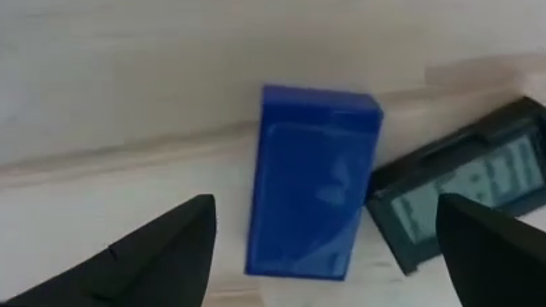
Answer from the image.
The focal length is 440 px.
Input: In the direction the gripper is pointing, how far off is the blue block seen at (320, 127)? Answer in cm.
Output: 1.5 cm.
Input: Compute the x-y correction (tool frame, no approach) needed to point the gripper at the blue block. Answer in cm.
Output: 0.2 cm left; 1.6 cm up.
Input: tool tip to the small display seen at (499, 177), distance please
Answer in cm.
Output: 5.8 cm.
